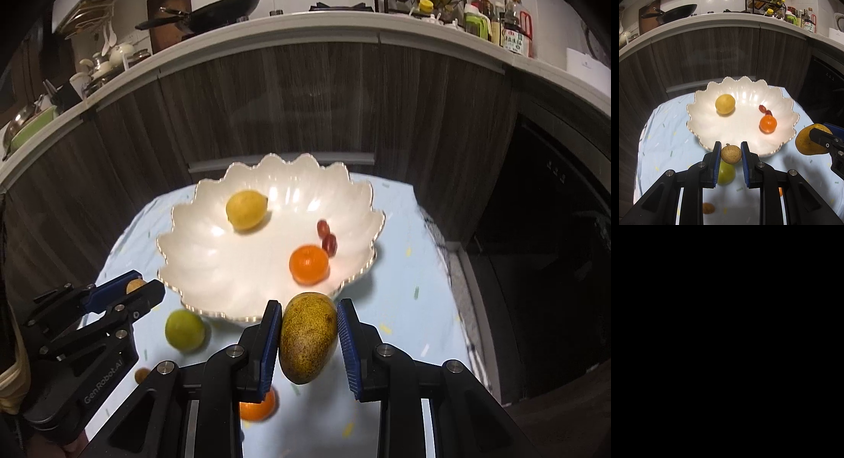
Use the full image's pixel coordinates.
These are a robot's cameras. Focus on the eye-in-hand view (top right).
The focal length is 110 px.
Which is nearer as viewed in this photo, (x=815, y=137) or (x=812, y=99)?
(x=815, y=137)

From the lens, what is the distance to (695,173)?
0.061 meters

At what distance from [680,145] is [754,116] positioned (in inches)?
8.78

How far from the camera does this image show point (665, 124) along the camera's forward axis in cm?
29.2

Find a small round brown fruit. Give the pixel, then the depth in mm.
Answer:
(731, 154), 102 mm

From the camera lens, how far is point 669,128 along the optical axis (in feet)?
0.925

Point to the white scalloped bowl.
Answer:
(788,135)

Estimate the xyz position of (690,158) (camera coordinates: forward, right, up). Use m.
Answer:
(0.220, -0.096, -0.107)

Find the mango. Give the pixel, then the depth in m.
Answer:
(808, 143), 0.122 m

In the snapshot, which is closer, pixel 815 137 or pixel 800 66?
pixel 815 137

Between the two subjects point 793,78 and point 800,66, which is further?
point 793,78

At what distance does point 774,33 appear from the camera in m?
0.442

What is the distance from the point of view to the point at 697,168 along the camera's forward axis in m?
0.067

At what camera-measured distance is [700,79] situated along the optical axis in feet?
1.936

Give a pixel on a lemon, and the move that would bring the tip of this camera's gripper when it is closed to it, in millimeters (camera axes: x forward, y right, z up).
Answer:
(725, 105), offset (156, -15, 59)

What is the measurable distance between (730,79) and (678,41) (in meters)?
0.368

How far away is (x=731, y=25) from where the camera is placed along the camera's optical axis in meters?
0.403

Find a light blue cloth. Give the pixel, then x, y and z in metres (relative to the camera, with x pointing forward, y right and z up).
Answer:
(662, 138), at (0.254, -0.197, -0.073)

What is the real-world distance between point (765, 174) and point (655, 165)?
0.875ft

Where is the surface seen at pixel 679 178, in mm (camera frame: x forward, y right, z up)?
(59, -38, -47)

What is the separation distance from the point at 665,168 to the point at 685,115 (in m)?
0.180

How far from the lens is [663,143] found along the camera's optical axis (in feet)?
0.792
